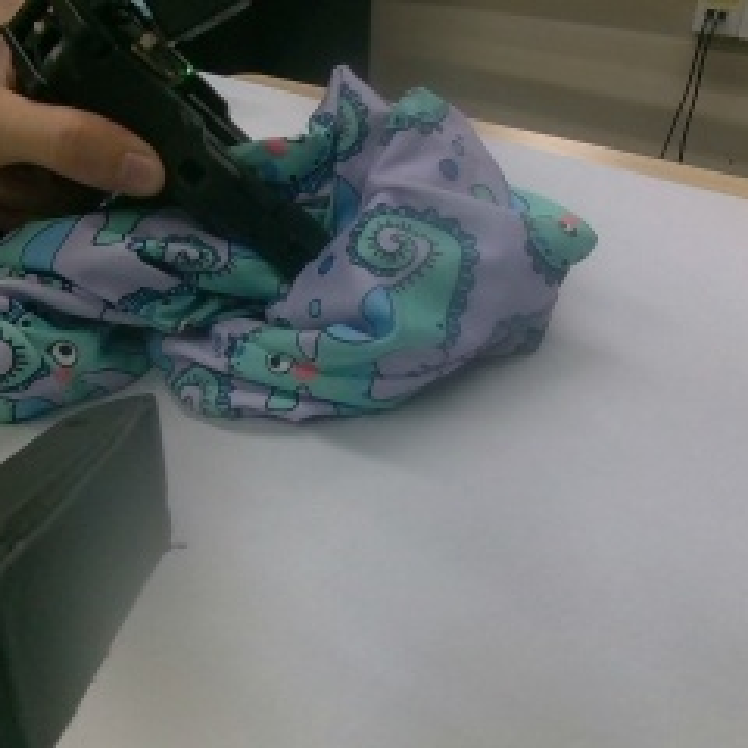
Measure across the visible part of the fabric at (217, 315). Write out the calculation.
Real size ≈ 19.1 cm
Edge pixels: (0, 419), (503, 178)
Apparent size = √((503 − 0)² + (419 − 178)²) = 558 px
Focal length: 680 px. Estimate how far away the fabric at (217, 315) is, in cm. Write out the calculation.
Distance = focal length × real size ÷ apparent size = 680 × 19.1 ÷ 558 = 23.3 cm
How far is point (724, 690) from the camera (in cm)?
15.9
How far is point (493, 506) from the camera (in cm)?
20.5
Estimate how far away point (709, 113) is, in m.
1.386
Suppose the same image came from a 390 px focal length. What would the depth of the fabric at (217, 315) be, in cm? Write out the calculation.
Distance = focal length × real size ÷ apparent size = 390 × 19.1 ÷ 558 = 13.3 cm
